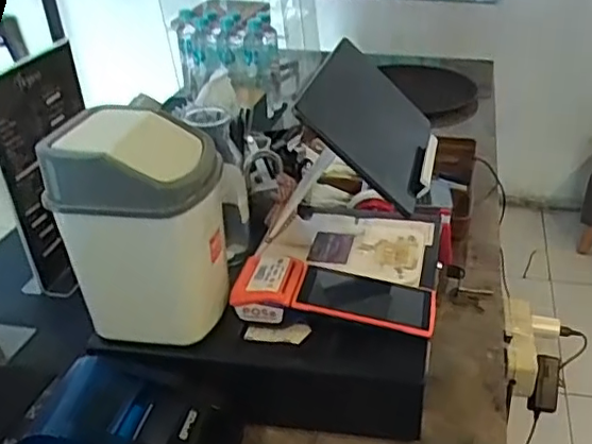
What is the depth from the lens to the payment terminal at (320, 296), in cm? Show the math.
Opposite edges: (233, 285), (436, 303)
True size across the line of sight ≈ 22.4 cm
Size in the image = √((436 − 233)² + (303 − 285)²) = 204 px
Focal length ≈ 640 px
Distance = focal length × true size / size in the image = 640 × 22.4 / 204 = 70.3 cm
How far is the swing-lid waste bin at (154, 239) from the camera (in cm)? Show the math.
Opposite edges: (144, 108), (144, 344)
True size across the line of sight ≈ 23.8 cm
Size in the image = 344 − 108 = 236 px
Distance = focal length × true size / size in the image = 640 × 23.8 / 236 = 64.5 cm
